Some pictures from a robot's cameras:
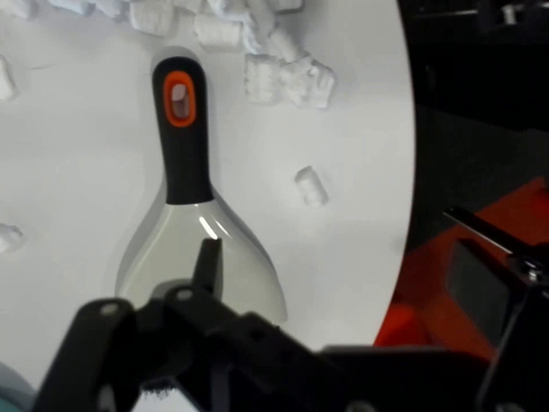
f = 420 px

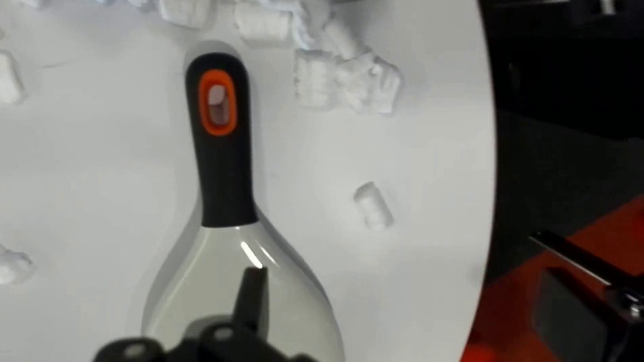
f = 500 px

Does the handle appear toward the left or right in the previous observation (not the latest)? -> left
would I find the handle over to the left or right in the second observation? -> left
